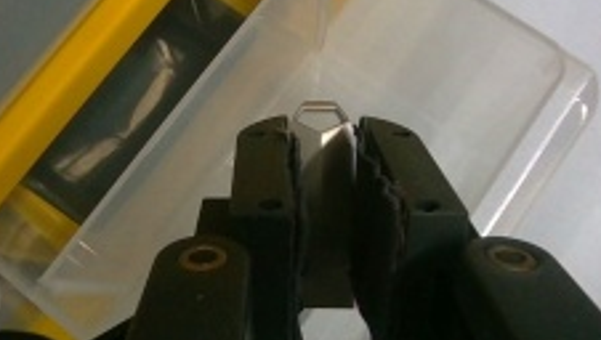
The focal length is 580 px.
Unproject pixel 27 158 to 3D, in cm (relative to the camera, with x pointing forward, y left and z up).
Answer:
(12.1, 5.9, 0.3)

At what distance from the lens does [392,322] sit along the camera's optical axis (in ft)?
0.258

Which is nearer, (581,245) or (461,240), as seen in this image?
(461,240)

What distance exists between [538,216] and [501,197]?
0.117m

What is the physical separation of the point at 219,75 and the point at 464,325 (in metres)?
0.090

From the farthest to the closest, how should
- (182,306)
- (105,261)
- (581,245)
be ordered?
(581,245) → (105,261) → (182,306)

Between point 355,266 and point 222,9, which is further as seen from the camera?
point 222,9

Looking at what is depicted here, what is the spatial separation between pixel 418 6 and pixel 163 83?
0.387ft

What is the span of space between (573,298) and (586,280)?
0.587 feet

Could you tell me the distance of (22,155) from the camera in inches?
4.70

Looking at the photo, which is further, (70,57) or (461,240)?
(70,57)

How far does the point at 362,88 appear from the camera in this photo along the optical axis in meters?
0.233

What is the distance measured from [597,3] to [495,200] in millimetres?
170

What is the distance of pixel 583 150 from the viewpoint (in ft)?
0.777

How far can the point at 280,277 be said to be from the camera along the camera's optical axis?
0.077 m

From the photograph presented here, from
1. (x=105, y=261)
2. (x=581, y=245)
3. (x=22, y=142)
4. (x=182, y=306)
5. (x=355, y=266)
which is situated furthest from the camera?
(x=581, y=245)

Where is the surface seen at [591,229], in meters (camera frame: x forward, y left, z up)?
(0.230, -0.112, -0.023)

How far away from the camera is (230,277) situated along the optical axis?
6.9 cm

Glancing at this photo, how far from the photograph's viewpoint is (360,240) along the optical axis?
3.61 inches

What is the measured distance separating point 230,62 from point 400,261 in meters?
0.083

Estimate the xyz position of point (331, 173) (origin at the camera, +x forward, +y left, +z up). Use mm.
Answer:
(96, -5, -1)

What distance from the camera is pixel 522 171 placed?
128 millimetres

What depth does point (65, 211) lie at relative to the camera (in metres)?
0.213
